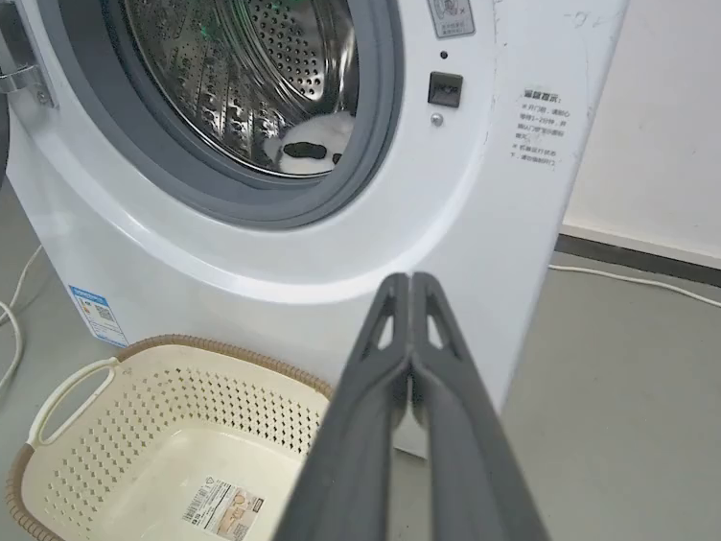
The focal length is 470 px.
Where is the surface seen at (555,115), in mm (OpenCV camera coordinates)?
(133, -105, 316)

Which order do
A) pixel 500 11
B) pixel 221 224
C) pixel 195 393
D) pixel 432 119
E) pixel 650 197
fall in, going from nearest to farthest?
pixel 500 11
pixel 432 119
pixel 221 224
pixel 195 393
pixel 650 197

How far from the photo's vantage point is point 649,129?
77.0cm

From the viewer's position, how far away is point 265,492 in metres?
0.60

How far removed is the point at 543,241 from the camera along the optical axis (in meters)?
0.36

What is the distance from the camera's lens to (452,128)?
0.37 m

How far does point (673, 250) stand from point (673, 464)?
1.357 ft

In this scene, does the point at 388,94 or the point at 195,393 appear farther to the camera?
the point at 195,393

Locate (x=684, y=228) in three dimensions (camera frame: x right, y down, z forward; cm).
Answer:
(59.5, -7.9, 81.9)

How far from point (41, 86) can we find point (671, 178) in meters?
0.92

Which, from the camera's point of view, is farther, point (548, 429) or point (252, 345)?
point (548, 429)

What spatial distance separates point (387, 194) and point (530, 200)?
127 mm

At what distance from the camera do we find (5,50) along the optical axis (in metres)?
0.50

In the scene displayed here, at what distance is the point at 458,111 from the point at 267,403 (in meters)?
0.41

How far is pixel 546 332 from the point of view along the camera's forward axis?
0.80m

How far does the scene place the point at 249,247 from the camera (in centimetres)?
52.3

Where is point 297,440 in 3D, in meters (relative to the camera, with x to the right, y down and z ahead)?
(-0.078, 0.213, 0.589)

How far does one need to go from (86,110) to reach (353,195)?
30.5cm

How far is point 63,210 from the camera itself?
60.0 centimetres

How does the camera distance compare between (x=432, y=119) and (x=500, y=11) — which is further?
(x=432, y=119)

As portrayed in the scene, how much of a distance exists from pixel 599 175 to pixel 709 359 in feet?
1.23

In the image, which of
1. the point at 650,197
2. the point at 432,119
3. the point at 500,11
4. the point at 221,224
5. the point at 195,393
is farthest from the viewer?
the point at 650,197

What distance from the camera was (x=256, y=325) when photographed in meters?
0.56
